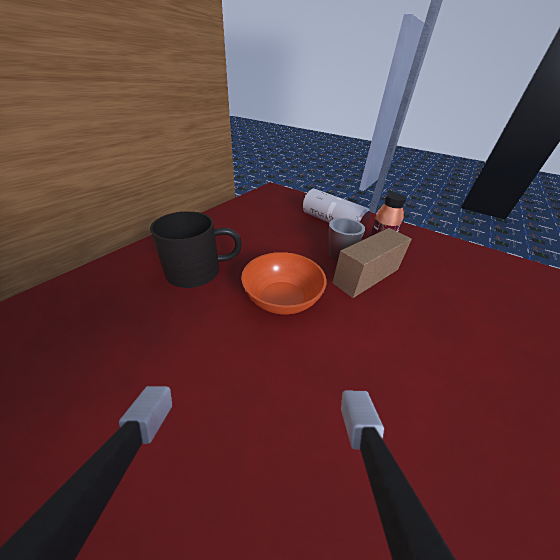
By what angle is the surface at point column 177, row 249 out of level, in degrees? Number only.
90

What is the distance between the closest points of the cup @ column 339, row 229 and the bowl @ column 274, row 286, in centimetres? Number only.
6.7

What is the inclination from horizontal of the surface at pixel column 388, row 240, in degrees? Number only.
0

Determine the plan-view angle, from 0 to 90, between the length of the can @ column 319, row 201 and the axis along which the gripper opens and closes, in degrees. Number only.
42

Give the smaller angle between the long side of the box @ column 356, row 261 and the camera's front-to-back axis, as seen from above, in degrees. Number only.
49

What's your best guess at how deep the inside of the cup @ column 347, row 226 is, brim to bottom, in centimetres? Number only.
5.4

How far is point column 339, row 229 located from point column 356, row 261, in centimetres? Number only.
12.0

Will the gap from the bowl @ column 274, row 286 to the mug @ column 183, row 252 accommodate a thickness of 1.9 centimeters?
yes

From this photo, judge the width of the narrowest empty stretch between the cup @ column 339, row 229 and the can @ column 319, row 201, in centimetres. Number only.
4.2

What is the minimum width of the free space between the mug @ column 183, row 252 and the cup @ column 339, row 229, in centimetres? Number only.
14.1

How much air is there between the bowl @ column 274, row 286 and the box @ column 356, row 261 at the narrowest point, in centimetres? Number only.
2.8

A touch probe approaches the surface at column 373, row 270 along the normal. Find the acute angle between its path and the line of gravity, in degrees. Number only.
90

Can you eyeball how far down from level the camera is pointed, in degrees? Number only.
41

